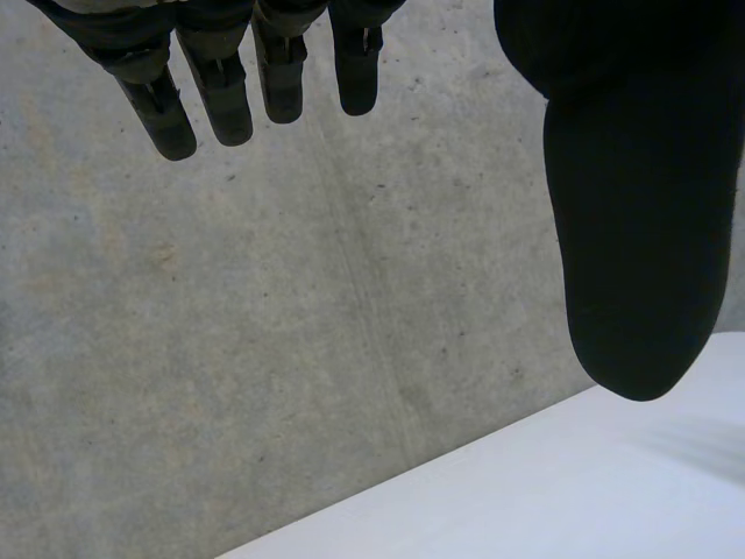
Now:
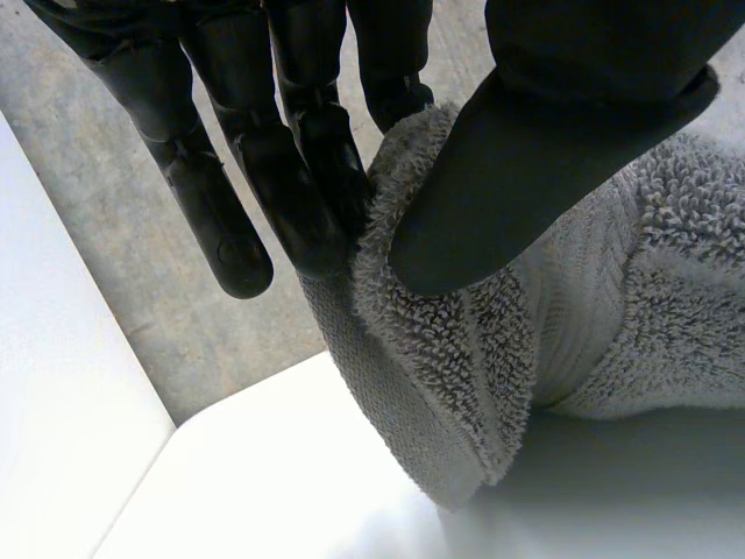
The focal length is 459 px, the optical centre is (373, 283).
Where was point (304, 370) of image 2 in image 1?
out of view
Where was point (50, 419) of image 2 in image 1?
out of view
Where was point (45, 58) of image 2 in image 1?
out of view
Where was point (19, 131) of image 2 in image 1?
out of view
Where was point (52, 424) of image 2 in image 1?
out of view
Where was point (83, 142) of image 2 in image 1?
out of view
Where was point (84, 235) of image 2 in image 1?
out of view
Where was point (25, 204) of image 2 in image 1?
out of view
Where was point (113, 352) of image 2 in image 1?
out of view
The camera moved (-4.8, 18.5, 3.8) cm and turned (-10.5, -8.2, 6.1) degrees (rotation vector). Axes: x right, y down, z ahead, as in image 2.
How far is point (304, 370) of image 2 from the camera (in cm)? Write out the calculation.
In image 1: out of view, so can't triangulate
Estimated depth ≈ 60.5 cm
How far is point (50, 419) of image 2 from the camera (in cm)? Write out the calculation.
In image 1: out of view, so can't triangulate
Estimated depth ≈ 40.2 cm
